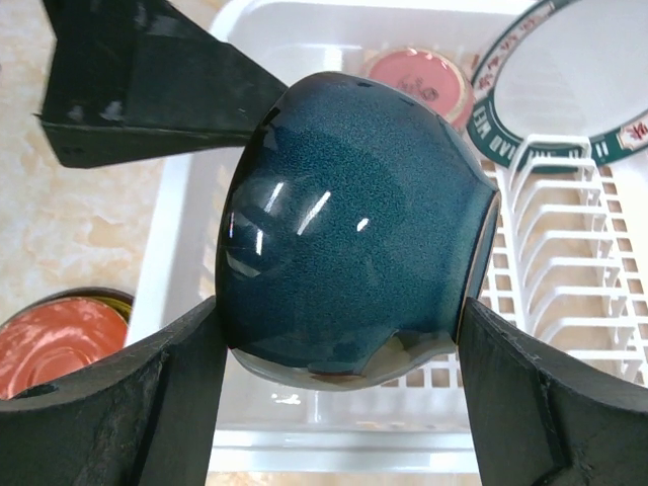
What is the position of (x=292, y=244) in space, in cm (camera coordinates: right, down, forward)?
(-0.8, 0.0, 11.7)

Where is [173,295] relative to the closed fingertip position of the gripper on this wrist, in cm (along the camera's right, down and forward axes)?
(-8.5, 0.6, 8.4)

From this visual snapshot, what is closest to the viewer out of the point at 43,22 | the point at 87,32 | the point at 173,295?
the point at 87,32

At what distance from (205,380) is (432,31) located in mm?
313

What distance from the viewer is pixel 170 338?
10.5 centimetres

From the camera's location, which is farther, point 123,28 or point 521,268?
point 521,268

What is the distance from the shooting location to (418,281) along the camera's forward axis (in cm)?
12.0

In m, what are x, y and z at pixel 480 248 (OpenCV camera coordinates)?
(0.047, 0.002, 0.129)

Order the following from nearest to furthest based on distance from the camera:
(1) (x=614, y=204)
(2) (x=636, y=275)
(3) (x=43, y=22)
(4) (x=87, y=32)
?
(4) (x=87, y=32), (2) (x=636, y=275), (1) (x=614, y=204), (3) (x=43, y=22)

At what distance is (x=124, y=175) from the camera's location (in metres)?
0.427

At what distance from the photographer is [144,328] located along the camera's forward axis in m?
0.219

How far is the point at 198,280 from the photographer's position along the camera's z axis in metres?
0.262

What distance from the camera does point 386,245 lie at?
0.118 meters

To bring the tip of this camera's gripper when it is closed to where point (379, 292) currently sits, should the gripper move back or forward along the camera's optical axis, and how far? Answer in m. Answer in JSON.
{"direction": "back", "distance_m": 0.031}

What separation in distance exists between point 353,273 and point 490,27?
0.962 ft

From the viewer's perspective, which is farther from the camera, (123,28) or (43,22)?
(43,22)

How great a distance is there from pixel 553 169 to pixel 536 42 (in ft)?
0.444

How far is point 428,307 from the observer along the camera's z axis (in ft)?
0.402

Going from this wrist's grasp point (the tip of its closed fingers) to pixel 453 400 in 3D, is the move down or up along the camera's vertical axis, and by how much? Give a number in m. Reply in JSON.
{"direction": "down", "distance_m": 0.103}

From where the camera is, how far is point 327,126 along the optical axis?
0.401 feet

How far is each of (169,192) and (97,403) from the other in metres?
0.195

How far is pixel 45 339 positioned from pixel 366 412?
0.247 m

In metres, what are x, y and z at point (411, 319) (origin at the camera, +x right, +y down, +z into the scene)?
(0.025, 0.022, 0.122)

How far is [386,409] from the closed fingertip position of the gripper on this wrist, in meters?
0.220

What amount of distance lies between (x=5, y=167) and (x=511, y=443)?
1.621 feet

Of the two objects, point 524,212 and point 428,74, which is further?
point 524,212

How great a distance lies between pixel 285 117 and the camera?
4.98 inches
